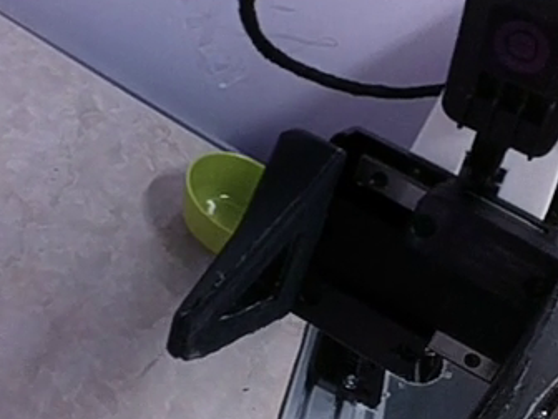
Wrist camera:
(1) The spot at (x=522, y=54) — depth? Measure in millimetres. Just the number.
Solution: 132
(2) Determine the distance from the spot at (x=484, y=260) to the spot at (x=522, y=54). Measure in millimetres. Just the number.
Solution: 64
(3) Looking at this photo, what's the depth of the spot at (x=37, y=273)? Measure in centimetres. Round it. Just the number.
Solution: 43
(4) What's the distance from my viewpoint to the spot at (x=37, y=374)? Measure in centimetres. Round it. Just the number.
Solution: 37
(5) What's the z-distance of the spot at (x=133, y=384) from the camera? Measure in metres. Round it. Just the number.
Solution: 0.40
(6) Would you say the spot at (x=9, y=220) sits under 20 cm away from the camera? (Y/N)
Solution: N
